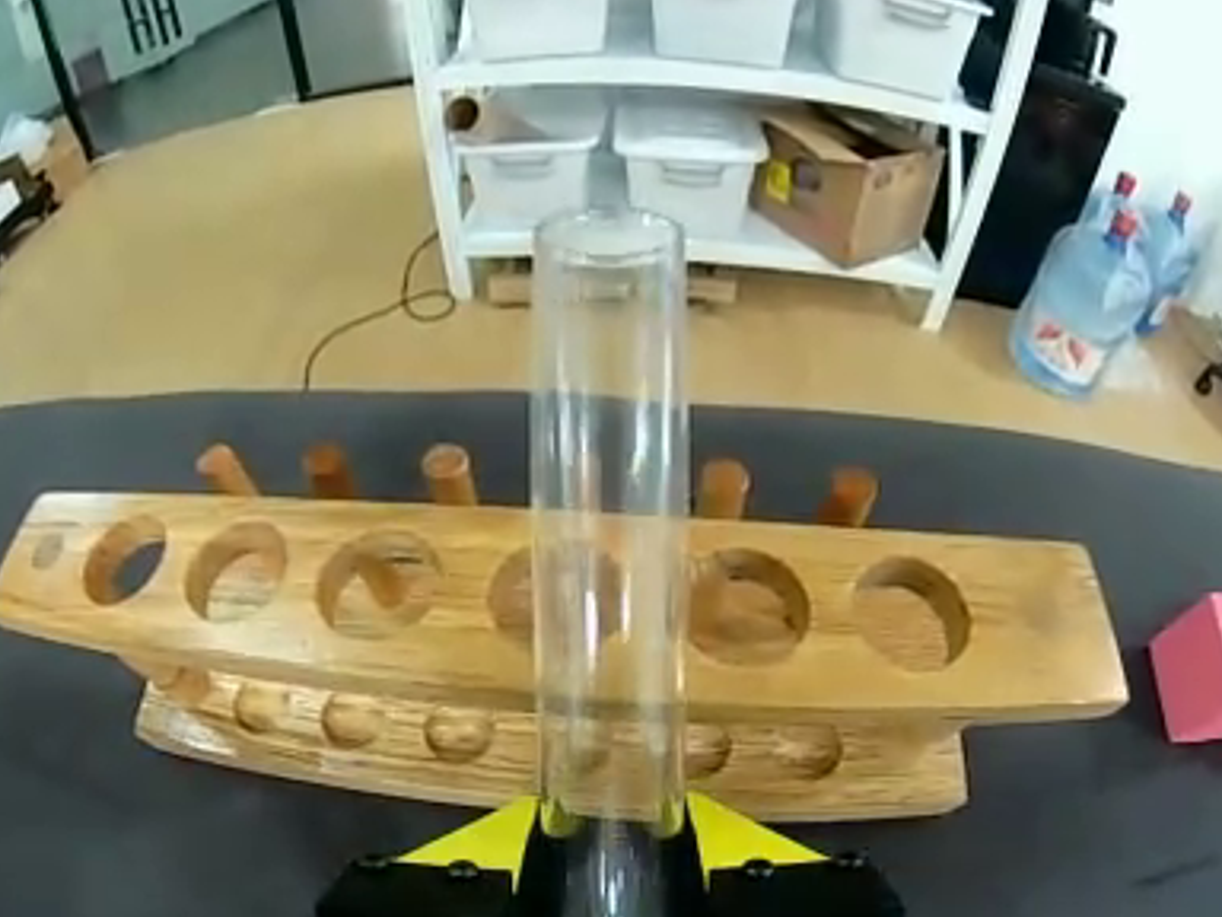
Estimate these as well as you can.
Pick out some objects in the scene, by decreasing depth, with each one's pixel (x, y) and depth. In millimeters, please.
white metal shelf: [758, 243], 1325 mm
white storage bin: [526, 163], 1189 mm
white storage bin: [688, 160], 1154 mm
cardboard box: [857, 189], 1131 mm
large water bottle: [1089, 294], 1130 mm
white metal shelf: [628, 62], 977 mm

